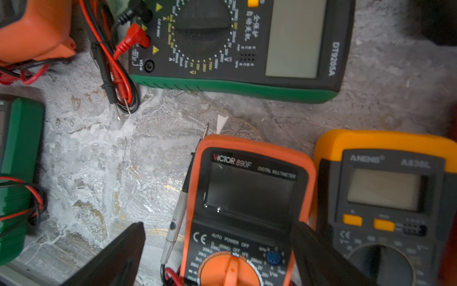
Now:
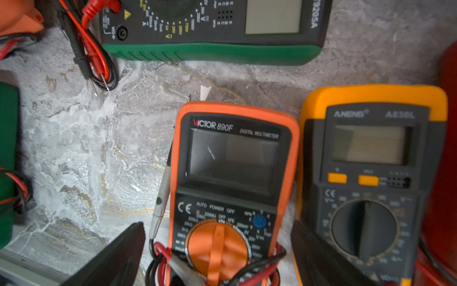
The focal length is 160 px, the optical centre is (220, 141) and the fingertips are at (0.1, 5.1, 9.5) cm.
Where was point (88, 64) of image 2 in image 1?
[114, 90]
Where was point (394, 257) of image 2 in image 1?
out of view
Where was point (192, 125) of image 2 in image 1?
[212, 159]
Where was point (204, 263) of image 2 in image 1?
out of view
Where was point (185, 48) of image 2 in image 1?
[208, 84]
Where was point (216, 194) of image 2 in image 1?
[231, 228]
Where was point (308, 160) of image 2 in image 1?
[323, 200]
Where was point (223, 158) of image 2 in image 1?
[240, 193]
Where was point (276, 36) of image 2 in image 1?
[295, 80]
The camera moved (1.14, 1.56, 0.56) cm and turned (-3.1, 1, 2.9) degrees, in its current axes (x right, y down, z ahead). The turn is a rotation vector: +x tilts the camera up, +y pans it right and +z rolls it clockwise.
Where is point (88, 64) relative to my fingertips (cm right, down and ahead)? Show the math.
Same point in image 1: (114, 90)
Lens distortion: small
With the camera's turn undone = (114, 90) rotated by (3.1, -1, -2.9) degrees = (105, 85)
Disparity in y = 85 - 64 = 21 px
Pixels from centre = 85 - 141 = -56 px
Depth = (focal length * move down - pixels from centre * move ahead) / disparity = (160 * 1.56 - (-56) * 0.56) / 21 = (249.6 - (-31.36)) / 21 = 280.96 / 21 = 13.4 cm
Right of the camera ~ -11.0 cm
Down from the camera ~ -6.0 cm
From the fingertips = (right, down, depth) - fingertips = (-11.0, -6.0, 13.4) - (0.1, 5.1, 9.5) = (-11.1, -11.1, 3.9) cm
Between the fingers? no
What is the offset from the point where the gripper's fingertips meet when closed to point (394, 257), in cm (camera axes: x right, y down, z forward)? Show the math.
Same point in image 1: out of view, so can't triangulate
Estimated depth ~ 9.7 cm
Right of the camera ~ 10.6 cm
Down from the camera ~ 6.6 cm
From the fingertips = (right, down, depth) - fingertips = (10.6, 6.6, 9.7) - (0.1, 5.1, 9.5) = (10.5, 1.5, 0.2) cm
Between the fingers? no
